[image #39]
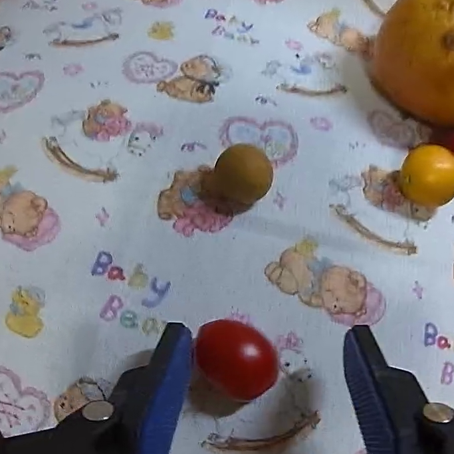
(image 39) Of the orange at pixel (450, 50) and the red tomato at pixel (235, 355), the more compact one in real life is the red tomato.
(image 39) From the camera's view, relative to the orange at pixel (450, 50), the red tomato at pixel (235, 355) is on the left.
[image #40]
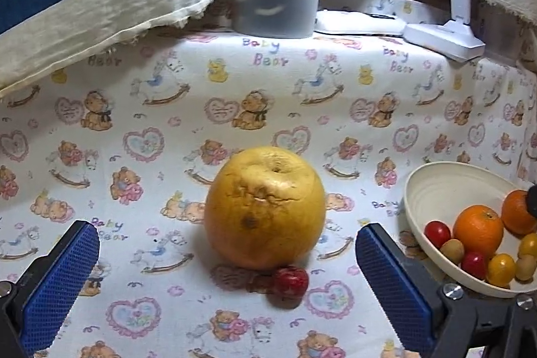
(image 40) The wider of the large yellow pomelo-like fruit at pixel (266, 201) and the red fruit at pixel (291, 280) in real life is the large yellow pomelo-like fruit.
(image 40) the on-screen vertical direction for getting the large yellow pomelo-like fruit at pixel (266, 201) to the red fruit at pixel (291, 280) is down
